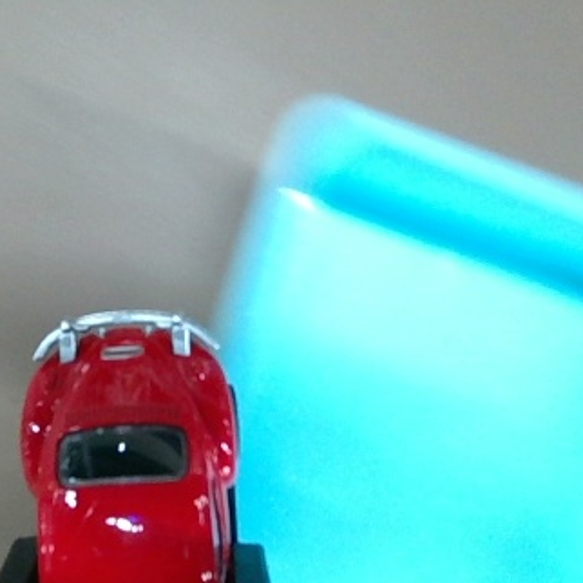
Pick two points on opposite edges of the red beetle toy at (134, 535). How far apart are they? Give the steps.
Physical size ≈ 3.7 cm
Endpoints: (38, 535), (230, 535)
Size in the image = 230 - 38 = 192 px
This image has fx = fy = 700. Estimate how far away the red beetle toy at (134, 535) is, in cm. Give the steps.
Distance from the camera = focal length * physical size / size in the image = 700 * 3.7 / 192 = 13.5 cm
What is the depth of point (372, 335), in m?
0.29
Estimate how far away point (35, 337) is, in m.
0.29
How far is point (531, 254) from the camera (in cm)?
28.4
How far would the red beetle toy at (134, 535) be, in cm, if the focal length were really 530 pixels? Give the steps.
Distance from the camera = focal length * physical size / size in the image = 530 * 3.7 / 192 = 10.2 cm
